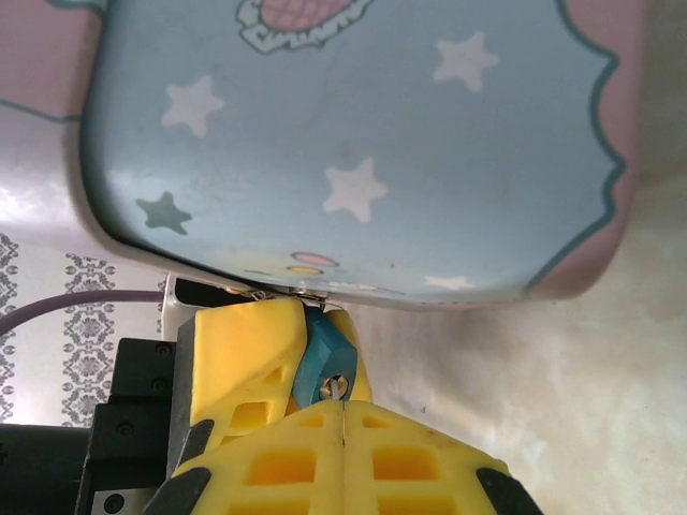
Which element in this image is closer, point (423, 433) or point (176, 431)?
point (423, 433)

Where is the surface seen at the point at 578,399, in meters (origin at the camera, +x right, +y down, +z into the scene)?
(0.075, 0.044, 0.133)

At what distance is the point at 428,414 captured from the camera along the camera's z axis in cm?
24.1

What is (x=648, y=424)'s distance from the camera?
0.11 metres

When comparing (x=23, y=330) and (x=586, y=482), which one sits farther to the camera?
(x=23, y=330)

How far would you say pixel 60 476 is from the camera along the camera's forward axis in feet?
0.60

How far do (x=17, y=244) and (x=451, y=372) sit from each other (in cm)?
69.8

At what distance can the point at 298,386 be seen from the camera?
0.11 m

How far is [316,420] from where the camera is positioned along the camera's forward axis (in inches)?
3.22

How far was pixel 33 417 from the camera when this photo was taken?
633 millimetres

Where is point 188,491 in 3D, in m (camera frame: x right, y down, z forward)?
(-0.022, 0.032, 0.058)

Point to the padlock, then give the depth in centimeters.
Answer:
(322, 359), 10.8 centimeters

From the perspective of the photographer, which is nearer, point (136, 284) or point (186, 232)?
point (186, 232)

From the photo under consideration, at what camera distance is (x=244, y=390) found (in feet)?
0.36

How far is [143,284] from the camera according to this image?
2.215ft

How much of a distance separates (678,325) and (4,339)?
2.615ft

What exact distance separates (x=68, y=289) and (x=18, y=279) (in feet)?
0.23

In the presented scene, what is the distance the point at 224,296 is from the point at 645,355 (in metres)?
0.16
